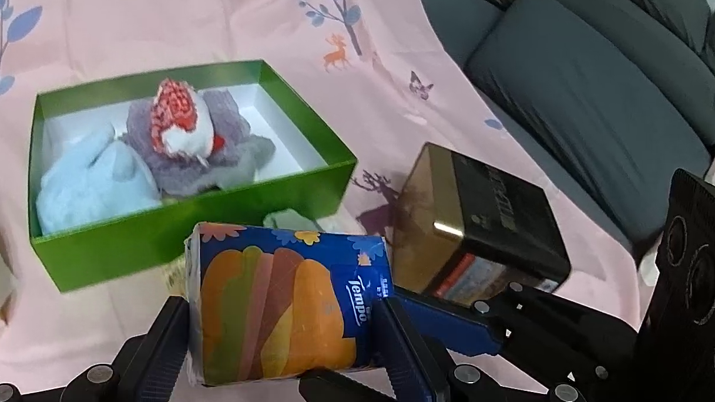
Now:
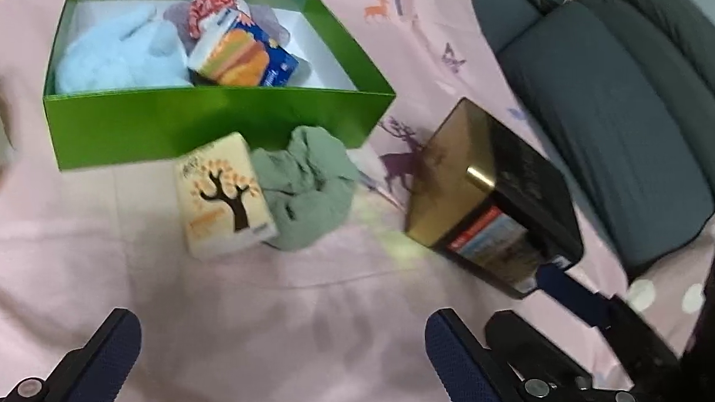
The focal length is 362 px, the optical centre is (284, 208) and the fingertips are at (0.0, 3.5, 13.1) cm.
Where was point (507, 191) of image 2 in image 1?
[478, 234]
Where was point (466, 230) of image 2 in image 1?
[446, 277]
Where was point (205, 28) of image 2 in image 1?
[168, 141]
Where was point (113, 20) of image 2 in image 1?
[77, 146]
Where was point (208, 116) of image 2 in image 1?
[183, 220]
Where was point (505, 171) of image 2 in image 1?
[473, 214]
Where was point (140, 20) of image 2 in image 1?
[100, 146]
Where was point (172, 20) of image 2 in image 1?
[132, 134]
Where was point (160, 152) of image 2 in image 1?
[147, 262]
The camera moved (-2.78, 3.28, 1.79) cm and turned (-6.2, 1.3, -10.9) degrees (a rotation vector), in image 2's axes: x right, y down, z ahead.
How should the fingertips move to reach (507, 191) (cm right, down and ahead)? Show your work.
Same point in image 1: (478, 234)
Lens distortion: too large to triangulate
Estimated depth ~ 22.7 cm
Right of the camera ~ 16.2 cm
Down from the camera ~ -1.3 cm
From the fingertips = (right, down, depth) - fingertips = (16.2, -1.3, 22.7) - (0.0, 3.5, 13.1) = (16.2, -4.8, 9.6) cm
Between the fingers? no
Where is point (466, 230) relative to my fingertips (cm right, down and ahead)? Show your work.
Same point in image 1: (446, 277)
Lens distortion: too large to triangulate
Estimated depth ~ 25.9 cm
Right of the camera ~ 14.3 cm
Down from the camera ~ 1.7 cm
From the fingertips = (right, down, depth) - fingertips = (14.3, 1.7, 25.9) - (0.0, 3.5, 13.1) = (14.3, -1.8, 12.8) cm
Between the fingers? no
